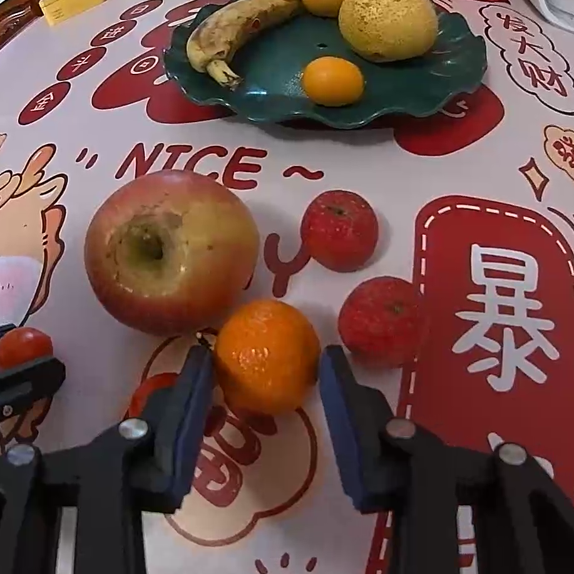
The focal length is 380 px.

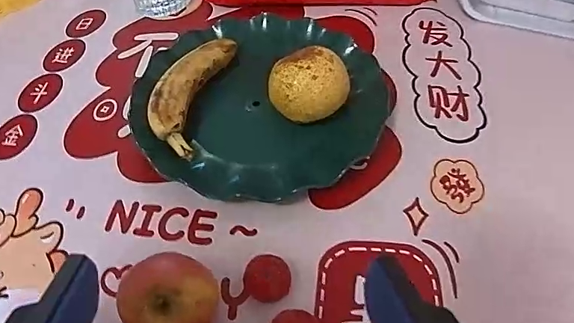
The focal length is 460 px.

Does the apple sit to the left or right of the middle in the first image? Left.
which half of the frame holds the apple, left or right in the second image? Left.
